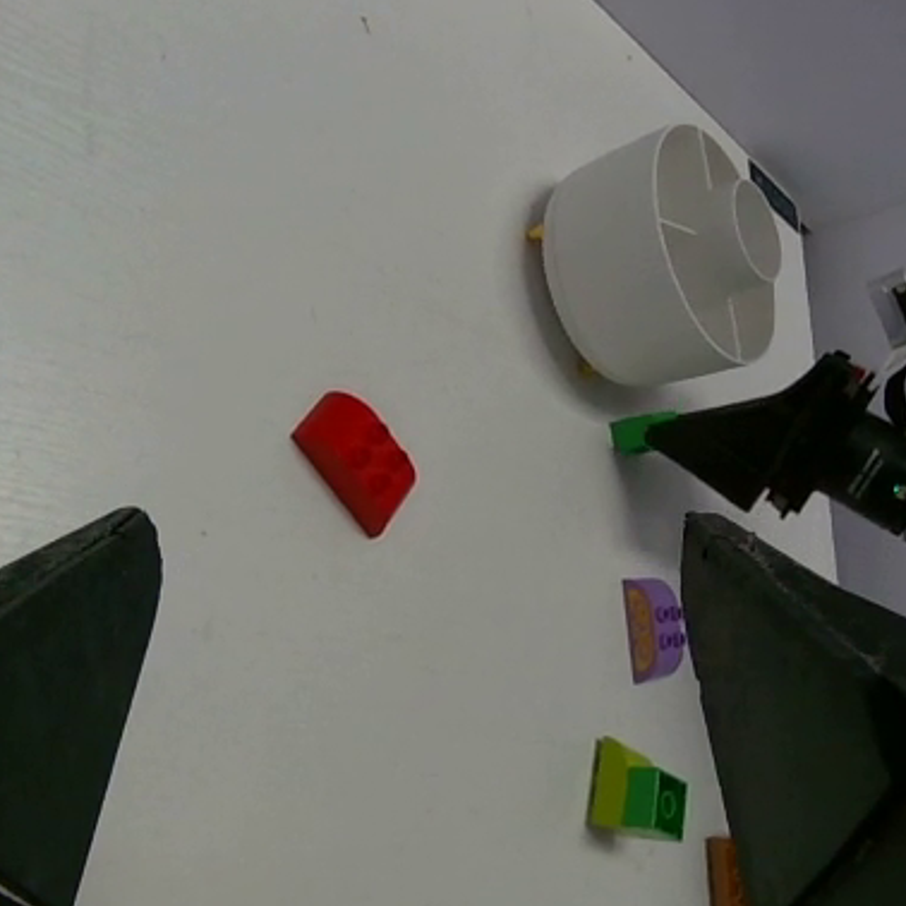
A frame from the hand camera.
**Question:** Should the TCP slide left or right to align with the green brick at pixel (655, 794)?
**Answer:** Right.

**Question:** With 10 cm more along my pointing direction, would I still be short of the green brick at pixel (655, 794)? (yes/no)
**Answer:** No.

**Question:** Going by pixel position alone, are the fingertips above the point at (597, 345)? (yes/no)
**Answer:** No.

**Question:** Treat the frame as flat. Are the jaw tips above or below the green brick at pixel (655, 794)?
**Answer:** Above.

